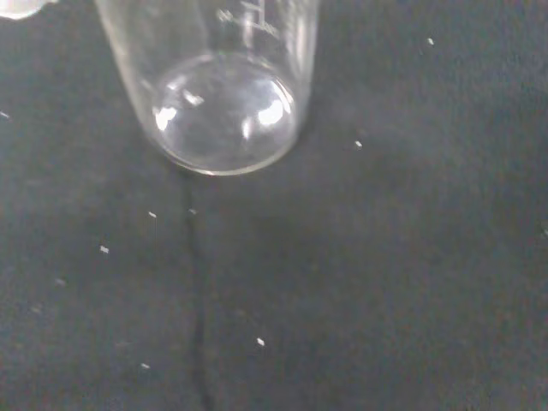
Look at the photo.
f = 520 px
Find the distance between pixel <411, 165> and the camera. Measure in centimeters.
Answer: 19.5 cm
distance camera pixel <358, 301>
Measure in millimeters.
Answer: 169 mm
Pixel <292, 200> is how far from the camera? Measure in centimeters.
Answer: 18.6 cm
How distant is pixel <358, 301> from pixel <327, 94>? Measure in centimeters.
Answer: 8.7 cm
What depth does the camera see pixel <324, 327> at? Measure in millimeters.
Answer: 164 mm
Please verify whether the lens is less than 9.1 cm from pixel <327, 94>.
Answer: No
